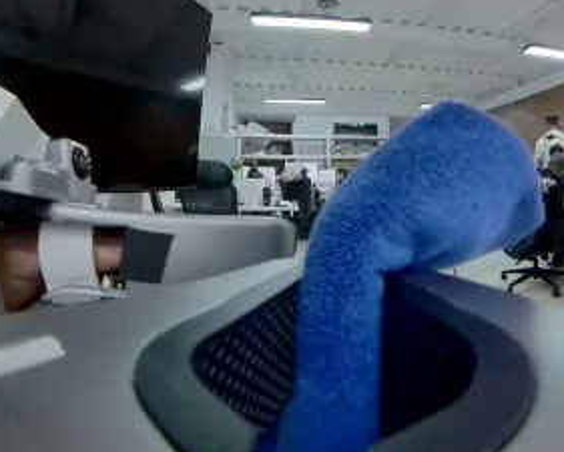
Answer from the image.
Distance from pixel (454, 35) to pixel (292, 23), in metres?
2.134 metres

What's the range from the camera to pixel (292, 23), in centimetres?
228.0 centimetres

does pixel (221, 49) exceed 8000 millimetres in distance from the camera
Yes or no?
no

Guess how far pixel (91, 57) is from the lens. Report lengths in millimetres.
683 millimetres

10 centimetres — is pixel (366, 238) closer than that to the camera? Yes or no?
yes

